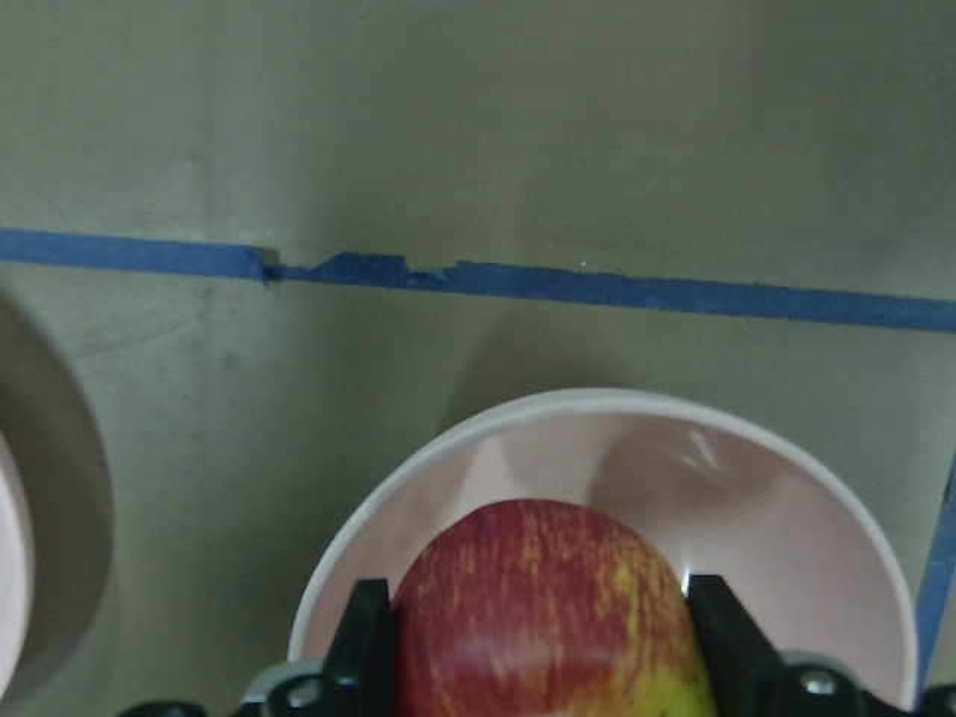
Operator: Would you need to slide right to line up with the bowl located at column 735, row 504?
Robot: yes
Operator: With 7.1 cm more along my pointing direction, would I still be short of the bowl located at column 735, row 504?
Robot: no
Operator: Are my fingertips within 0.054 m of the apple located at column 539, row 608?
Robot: yes
